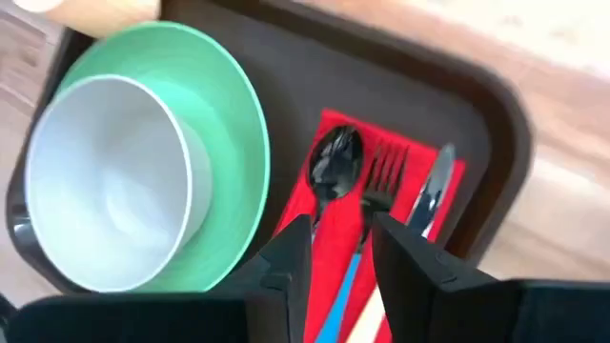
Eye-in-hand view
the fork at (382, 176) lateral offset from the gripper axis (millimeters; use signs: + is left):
-45
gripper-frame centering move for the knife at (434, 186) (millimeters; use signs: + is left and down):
(-81, 34)
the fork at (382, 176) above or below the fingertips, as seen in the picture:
above
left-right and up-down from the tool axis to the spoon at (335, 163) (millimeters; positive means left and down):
(-9, 22)
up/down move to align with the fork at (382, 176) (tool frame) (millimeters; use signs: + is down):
31
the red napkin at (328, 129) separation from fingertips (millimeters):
156
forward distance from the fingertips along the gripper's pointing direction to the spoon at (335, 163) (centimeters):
13.0
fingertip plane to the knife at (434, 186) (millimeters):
114
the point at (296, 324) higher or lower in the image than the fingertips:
lower
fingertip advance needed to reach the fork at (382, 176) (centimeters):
12.6
